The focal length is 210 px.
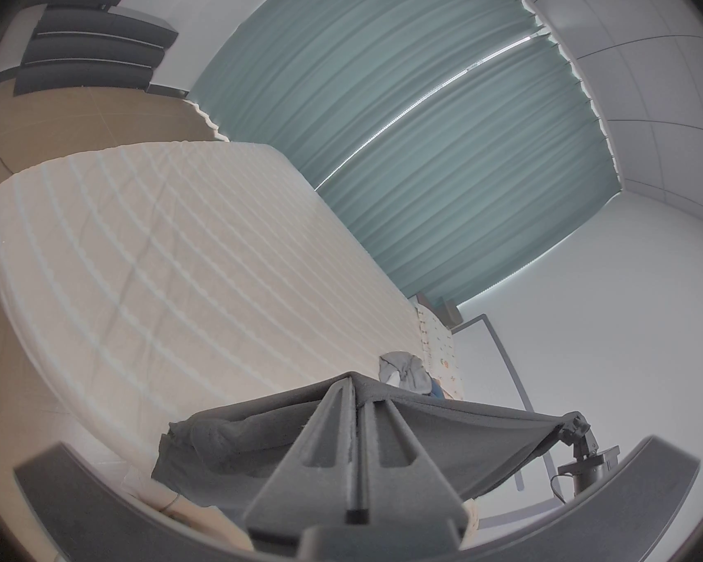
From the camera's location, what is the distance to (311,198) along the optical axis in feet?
4.067

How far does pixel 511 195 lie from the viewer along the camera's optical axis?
1.415m

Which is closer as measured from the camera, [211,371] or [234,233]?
[211,371]

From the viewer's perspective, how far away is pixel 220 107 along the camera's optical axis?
1371 millimetres

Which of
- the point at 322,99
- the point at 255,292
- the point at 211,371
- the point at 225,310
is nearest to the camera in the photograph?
the point at 211,371

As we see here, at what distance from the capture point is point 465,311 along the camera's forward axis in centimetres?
184.9

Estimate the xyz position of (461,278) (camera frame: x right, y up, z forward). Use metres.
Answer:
(1.039, 0.023, 1.874)

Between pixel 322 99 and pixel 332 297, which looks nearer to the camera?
pixel 332 297

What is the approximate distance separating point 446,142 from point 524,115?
0.723m

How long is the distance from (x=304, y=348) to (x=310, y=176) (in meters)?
1.482

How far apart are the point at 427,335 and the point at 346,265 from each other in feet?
2.521

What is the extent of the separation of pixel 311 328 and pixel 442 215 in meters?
1.469

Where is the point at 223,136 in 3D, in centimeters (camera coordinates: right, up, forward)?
(-117.6, 130.5, 151.5)

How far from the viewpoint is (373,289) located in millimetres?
1204

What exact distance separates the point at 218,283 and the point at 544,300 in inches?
78.02

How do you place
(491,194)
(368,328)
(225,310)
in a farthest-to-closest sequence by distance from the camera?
(491,194), (368,328), (225,310)

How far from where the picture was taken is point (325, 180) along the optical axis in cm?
160.9

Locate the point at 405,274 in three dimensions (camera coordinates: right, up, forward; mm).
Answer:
(499, 56, 1934)

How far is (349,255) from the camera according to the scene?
3.977 feet

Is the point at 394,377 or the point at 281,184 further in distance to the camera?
the point at 281,184

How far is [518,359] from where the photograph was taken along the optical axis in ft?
3.757

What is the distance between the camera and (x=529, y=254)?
1620 mm

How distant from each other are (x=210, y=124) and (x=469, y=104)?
2.252 m
